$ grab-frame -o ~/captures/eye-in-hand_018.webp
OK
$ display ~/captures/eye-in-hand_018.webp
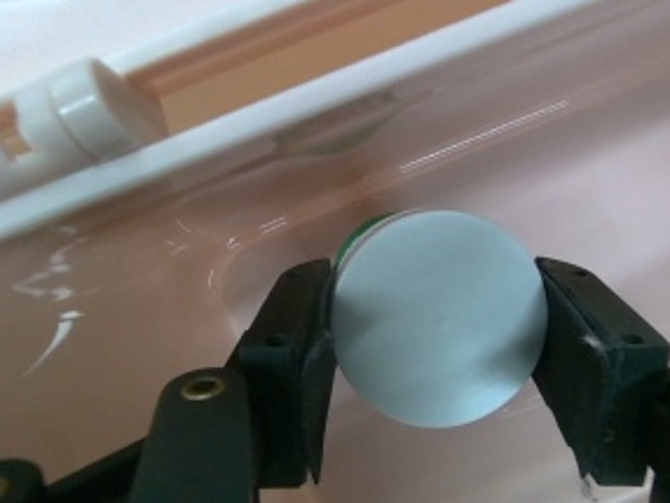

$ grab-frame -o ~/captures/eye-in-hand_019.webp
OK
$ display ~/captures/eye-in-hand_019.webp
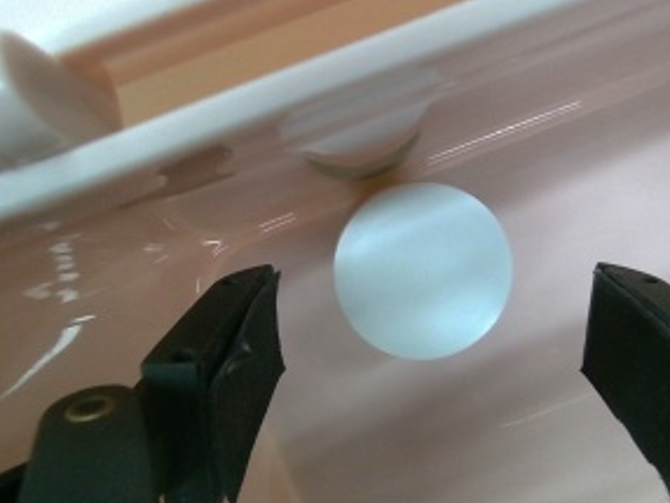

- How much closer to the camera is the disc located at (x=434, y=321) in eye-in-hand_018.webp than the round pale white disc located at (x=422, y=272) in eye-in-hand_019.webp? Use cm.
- 2.8 centimetres
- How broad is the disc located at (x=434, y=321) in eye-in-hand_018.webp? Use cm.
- 3.6 centimetres
